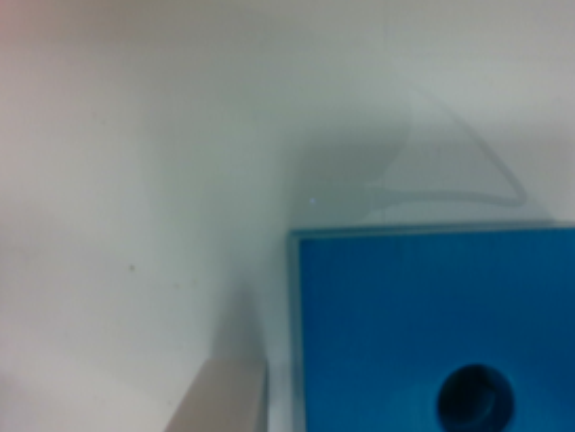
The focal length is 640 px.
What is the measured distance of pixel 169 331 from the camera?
15.3 centimetres

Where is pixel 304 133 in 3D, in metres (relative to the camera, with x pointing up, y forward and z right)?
(0.020, 0.155, 0.004)

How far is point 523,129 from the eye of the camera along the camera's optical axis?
160 mm

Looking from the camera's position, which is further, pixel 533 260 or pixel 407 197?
pixel 407 197

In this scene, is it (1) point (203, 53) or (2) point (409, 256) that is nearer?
(2) point (409, 256)

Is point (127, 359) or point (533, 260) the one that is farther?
point (127, 359)

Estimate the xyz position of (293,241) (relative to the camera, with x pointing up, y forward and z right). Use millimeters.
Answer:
(-5, 135, 1)

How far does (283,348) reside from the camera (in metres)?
0.156

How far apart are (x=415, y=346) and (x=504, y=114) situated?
66 millimetres

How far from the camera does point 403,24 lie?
156mm

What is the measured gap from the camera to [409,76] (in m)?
0.156

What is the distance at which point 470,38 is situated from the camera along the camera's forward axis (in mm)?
158

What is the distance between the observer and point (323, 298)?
0.126 metres

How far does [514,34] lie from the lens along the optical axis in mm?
159

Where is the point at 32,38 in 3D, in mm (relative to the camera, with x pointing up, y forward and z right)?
(40, 148, -57)

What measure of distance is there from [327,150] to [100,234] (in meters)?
0.057

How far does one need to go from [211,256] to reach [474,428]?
0.070 meters

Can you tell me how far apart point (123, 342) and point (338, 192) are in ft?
0.202

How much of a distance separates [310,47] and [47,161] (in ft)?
0.218

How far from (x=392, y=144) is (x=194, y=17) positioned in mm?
56

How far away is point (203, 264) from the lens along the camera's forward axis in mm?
154
